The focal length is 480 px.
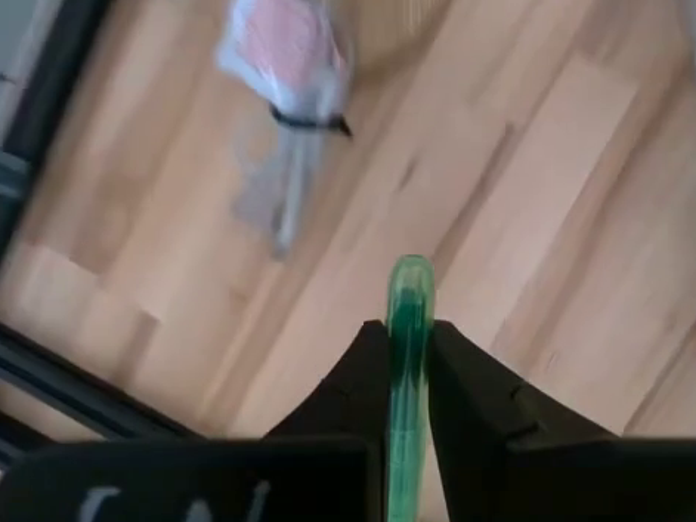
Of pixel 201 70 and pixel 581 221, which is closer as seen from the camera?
pixel 581 221

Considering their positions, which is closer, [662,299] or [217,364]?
[662,299]

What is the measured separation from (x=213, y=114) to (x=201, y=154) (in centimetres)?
2.5

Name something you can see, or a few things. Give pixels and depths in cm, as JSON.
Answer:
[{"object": "green marker", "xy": [407, 363], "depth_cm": 9.9}]

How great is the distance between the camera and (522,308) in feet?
0.91

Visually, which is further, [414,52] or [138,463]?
[414,52]

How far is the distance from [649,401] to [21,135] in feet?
1.32

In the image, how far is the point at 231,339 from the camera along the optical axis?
0.992ft

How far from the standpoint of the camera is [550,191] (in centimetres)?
26.8

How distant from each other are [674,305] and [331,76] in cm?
22.8

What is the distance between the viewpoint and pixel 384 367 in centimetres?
8.1

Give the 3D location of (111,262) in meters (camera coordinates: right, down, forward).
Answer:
(-0.149, 0.001, 0.308)

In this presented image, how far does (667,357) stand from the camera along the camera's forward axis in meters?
0.27

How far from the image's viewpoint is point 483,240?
0.28 metres

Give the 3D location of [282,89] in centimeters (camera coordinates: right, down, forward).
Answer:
(-3.1, -8.1, 22.8)

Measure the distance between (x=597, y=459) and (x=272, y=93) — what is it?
0.732 feet

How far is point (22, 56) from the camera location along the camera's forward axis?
28.9cm

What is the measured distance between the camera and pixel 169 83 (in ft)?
0.96
